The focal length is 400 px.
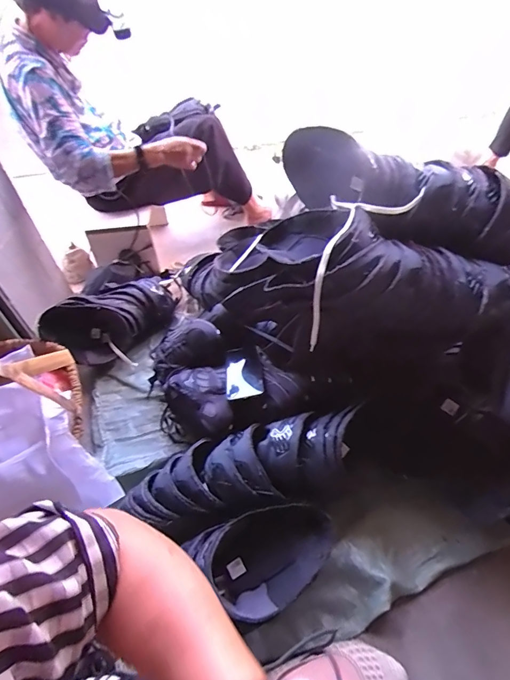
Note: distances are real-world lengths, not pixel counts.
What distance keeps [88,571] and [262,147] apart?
8.378ft

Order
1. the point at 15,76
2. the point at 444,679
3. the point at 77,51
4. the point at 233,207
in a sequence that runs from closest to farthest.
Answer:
the point at 444,679 → the point at 15,76 → the point at 77,51 → the point at 233,207

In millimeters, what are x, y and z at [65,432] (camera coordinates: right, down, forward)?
(-378, 184, 794)

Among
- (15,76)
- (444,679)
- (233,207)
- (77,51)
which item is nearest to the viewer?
(444,679)

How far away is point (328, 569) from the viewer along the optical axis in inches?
28.89

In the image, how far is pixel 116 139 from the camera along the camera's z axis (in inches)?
49.61

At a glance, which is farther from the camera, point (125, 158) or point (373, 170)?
point (125, 158)

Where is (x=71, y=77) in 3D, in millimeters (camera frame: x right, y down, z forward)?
(-488, -698, 1057)

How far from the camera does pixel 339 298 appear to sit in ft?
2.195

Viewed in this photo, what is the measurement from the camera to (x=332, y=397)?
2.759 feet

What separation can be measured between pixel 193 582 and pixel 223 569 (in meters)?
0.468

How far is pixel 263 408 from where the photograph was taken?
826mm

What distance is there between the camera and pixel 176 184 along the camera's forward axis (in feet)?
4.559

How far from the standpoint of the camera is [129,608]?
0.886 feet

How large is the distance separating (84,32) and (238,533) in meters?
1.268

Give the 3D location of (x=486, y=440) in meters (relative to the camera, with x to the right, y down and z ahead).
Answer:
(0.452, 0.195, 0.776)

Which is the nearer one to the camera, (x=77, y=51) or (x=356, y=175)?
(x=356, y=175)

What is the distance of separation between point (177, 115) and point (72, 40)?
1.268 ft

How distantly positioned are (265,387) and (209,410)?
127 mm

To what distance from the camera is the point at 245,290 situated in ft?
2.827

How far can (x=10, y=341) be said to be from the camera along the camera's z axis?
920 mm

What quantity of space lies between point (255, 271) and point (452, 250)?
499 millimetres

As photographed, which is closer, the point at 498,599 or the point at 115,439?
the point at 498,599
